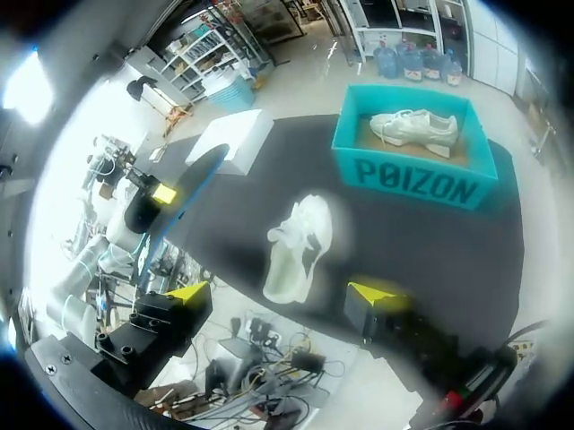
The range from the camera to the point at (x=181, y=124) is 390.1 cm.
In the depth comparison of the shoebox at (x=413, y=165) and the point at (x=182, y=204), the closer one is the point at (x=182, y=204).
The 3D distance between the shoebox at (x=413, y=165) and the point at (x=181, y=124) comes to 506.3 cm.
